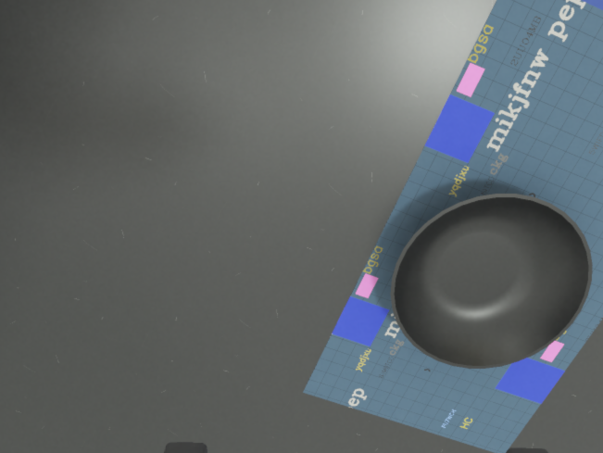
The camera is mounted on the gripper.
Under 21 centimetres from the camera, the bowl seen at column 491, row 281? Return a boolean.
false
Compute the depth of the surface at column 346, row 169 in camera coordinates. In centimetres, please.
41.1 centimetres
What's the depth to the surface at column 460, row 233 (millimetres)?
428 millimetres
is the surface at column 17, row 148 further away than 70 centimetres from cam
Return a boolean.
false
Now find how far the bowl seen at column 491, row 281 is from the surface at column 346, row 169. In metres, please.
0.163 metres
